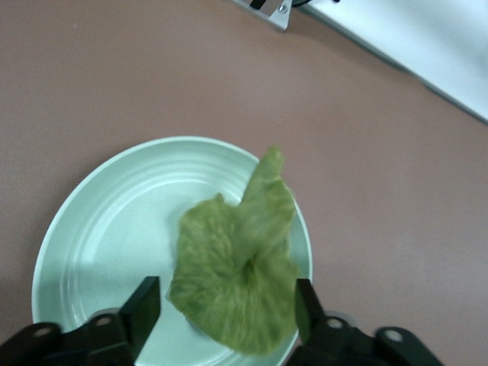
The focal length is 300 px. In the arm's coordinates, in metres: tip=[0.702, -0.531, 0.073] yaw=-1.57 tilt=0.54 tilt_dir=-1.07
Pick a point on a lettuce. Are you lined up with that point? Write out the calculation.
Lettuce: pixel (232, 286)
Where the gripper would land: (203, 286)
Error right in the image ≈ 0.019 m
Error up in the image ≈ 0.000 m
Image right, in the arm's axes = (cos(yaw), sin(yaw)) = (cos(-1.57), sin(-1.57)) = (0.001, -1.000)
Image up, in the arm's axes = (-sin(yaw), cos(yaw)) = (1.000, 0.001)
Move = error right × image right + error up × image up = 0.019 × (0.001, -1.000) + 0.000 × (1.000, 0.001) = (0.000, -0.019) m
Target = tip + move = (0.702, -0.531) + (0.000, -0.019) = (0.702, -0.550) m
Length of the move = √(0.000² + (-0.019)²) = 0.019 m
Lined up (within 0.02 m)? 0.019 < 0.02, so yes
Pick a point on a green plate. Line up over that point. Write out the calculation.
Green plate: pixel (110, 238)
Where the gripper would land: (203, 286)
Error right in the image ≈ -0.058 m
Error up in the image ≈ 0.033 m
Image right, in the arm's axes = (cos(yaw), sin(yaw)) = (cos(-1.57), sin(-1.57)) = (0.001, -1.000)
Image up, in the arm's axes = (-sin(yaw), cos(yaw)) = (1.000, 0.001)
Move = error right × image right + error up × image up = -0.058 × (0.001, -1.000) + 0.033 × (1.000, 0.001) = (0.033, 0.058) m
Target = tip + move = (0.702, -0.531) + (0.033, 0.058) = (0.735, -0.473) m
Length of the move = √(0.033² + 0.058²) = 0.067 m
Lined up before the move (within 0.02 m)? 0.067 ≥ 0.02, so no
